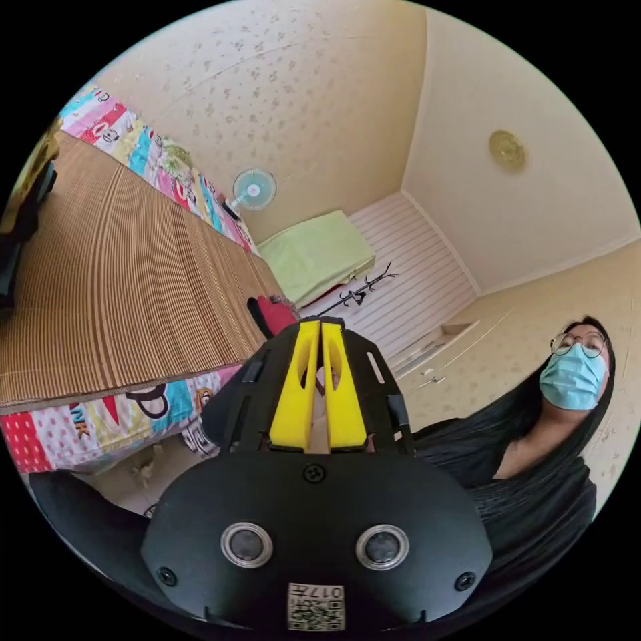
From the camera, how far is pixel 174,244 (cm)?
50.3
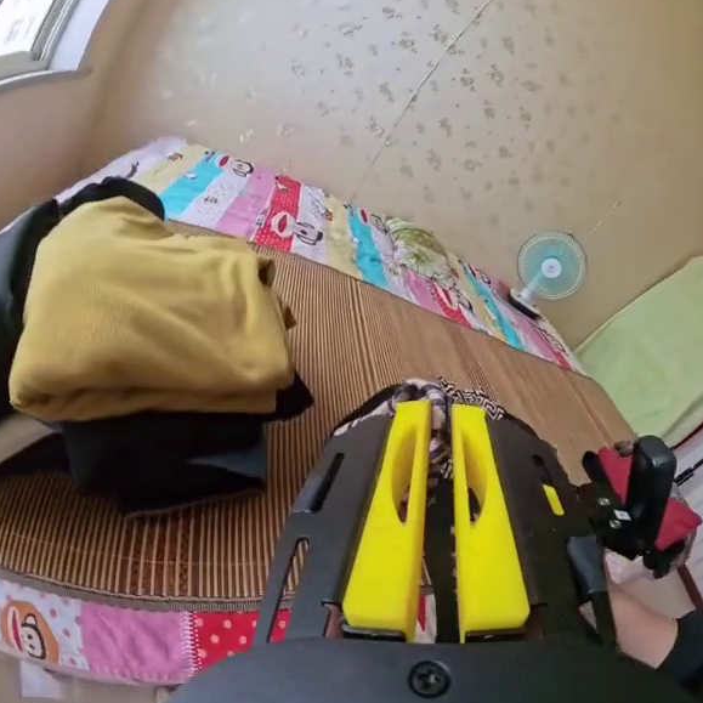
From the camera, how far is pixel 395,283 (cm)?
109.2
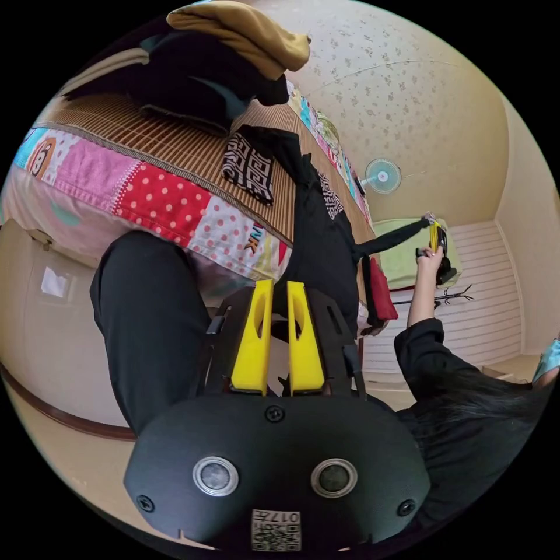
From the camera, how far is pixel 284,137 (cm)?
32.4
